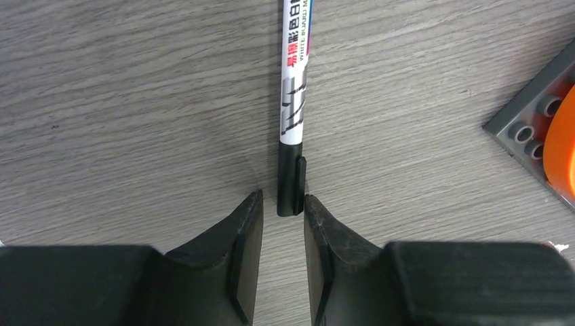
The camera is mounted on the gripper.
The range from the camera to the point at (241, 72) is 0.12 metres.
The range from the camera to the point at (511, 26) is 0.12 metres.
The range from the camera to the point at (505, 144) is 0.14 metres.
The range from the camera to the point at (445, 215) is 0.17 metres.
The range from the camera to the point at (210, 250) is 0.08 metres.
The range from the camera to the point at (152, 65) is 0.12 metres.
